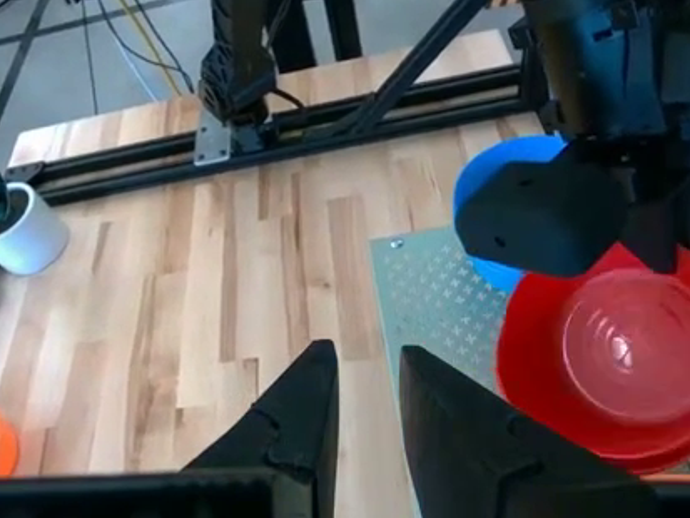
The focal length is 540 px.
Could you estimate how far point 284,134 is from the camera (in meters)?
0.728

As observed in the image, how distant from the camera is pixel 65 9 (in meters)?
2.952

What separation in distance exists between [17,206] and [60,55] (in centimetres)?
249.3

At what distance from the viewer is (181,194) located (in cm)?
71.5

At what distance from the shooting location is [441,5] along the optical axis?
2378mm

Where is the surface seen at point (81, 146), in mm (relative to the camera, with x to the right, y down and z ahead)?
(-403, -172, 809)

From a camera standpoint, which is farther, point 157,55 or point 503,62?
point 157,55

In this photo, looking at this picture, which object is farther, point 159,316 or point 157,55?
point 157,55

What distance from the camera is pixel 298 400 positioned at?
7.8 centimetres

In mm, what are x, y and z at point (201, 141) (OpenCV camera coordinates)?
(-197, -160, 734)

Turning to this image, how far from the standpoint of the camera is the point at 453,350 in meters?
0.387

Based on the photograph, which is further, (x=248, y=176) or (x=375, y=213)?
(x=248, y=176)

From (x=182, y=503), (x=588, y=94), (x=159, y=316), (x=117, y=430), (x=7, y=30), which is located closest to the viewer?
(x=182, y=503)

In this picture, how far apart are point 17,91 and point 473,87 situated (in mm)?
2639

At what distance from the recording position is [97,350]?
598mm

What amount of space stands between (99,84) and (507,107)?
2.326 meters

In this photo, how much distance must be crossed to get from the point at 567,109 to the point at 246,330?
0.425 meters

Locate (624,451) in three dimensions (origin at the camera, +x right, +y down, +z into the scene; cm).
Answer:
(14.5, 10.1, 28.3)

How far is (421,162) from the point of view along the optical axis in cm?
67.8

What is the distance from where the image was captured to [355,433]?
1.637 ft

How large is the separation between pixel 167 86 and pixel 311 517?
1.378 m

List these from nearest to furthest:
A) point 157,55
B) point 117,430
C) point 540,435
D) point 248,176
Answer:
point 540,435
point 117,430
point 248,176
point 157,55

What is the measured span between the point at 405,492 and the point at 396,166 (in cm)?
38.4
